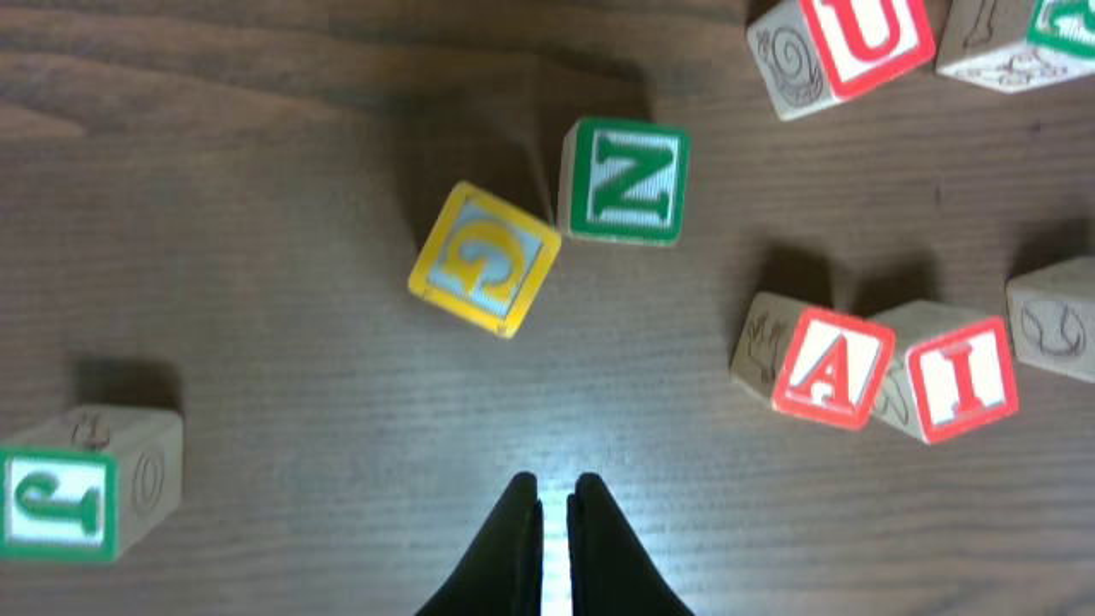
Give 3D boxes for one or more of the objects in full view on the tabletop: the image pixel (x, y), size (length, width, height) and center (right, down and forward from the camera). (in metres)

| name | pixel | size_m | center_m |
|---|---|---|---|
| wooden letter block | [804, 361] | [0.033, 0.030, 0.030] | [0.076, 0.014, 0.166] |

